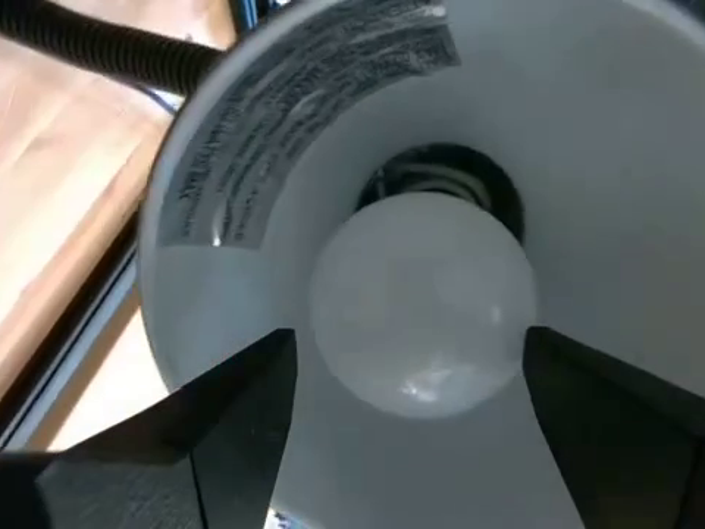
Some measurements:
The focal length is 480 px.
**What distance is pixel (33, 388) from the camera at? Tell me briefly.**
40.8 cm.

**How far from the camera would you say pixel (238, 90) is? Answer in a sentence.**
It's 9.2 cm away.

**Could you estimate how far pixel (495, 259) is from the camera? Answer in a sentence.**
The depth is 12.4 cm.

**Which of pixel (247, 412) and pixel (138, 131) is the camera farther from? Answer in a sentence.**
I'd go with pixel (138, 131).

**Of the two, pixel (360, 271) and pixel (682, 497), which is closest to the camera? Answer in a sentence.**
That would be pixel (682, 497).

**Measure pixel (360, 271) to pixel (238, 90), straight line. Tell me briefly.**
Roughly 5.5 cm in a straight line.

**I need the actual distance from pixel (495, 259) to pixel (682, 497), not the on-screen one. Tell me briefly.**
Approximately 7.3 cm.

